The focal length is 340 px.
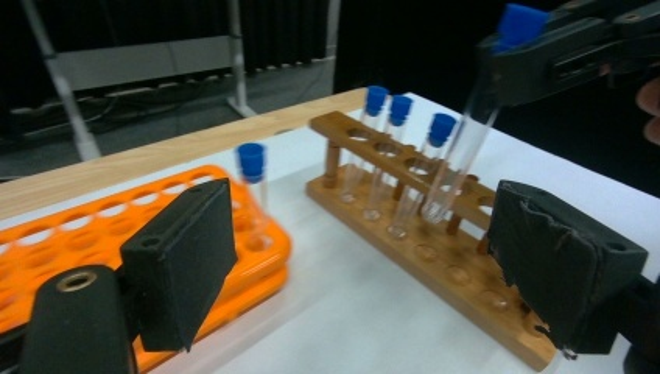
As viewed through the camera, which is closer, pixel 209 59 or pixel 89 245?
pixel 89 245

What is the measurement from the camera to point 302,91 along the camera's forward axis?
7.136 ft

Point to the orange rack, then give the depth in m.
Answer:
(94,234), 0.223 m

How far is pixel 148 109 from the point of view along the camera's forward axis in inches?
71.52

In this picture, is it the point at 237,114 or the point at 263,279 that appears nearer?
the point at 263,279

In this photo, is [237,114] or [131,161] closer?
[131,161]

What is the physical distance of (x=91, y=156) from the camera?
1.394 m

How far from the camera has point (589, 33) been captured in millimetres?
128

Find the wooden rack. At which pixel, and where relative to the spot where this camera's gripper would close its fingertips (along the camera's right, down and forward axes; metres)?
[435, 257], offset (0.076, 0.049, 0.161)

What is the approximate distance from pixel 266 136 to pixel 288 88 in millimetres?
1825

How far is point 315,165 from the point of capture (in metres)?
0.394

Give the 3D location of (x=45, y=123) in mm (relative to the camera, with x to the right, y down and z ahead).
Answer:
(-1385, -311, 1634)

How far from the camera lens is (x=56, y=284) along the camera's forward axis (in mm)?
59

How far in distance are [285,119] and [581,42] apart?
1.420 feet

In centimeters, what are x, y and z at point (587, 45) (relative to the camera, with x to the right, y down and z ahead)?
(10.0, -5.5, 13.0)

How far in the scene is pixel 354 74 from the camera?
4.976 ft

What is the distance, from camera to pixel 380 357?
221mm

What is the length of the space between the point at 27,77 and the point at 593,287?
225.3 cm

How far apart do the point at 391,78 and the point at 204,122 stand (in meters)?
0.985
